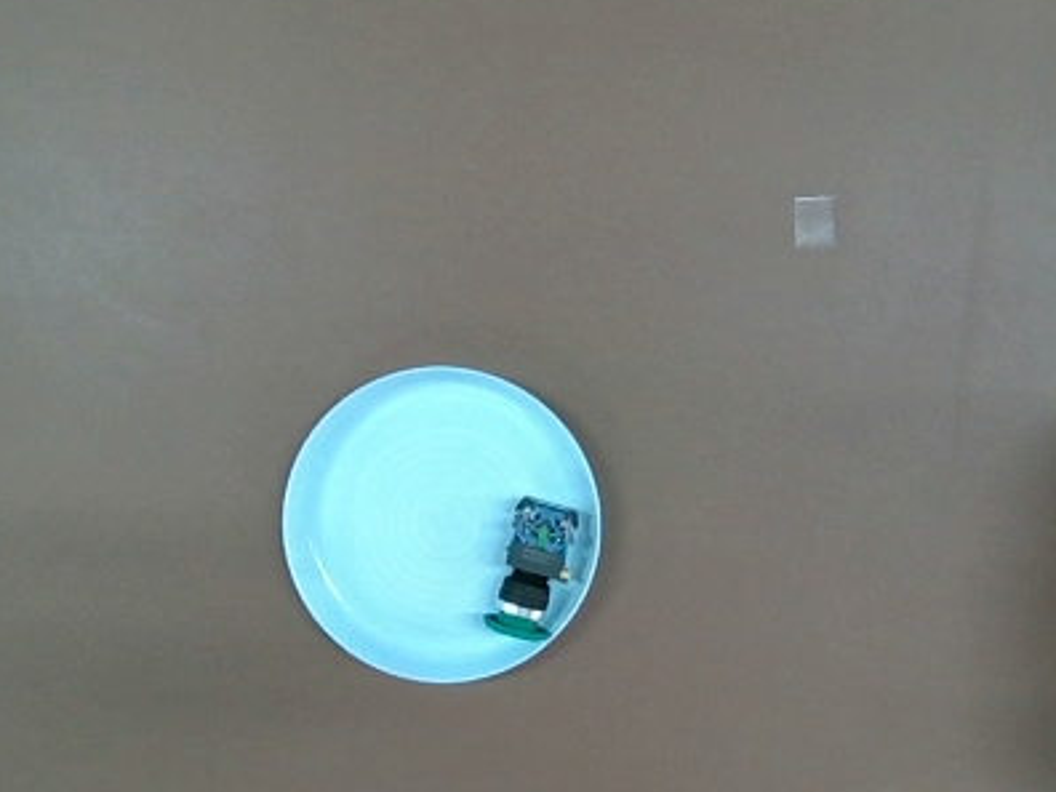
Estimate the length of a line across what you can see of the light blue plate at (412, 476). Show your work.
True size ≈ 18.2 cm
Edge pixels: (441, 369), (441, 681)
Size in pixels = 681 - 369 = 312 px
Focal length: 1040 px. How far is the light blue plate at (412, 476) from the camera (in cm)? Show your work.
Distance from the camera = focal length · true size / size in pixels = 1040 · 18.2 / 312 = 60.7 cm
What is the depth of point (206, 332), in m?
0.608
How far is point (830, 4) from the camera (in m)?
0.591
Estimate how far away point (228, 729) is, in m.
0.624
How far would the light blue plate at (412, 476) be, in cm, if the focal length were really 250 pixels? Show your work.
Distance from the camera = focal length · true size / size in pixels = 250 · 18.2 / 312 = 14.6 cm
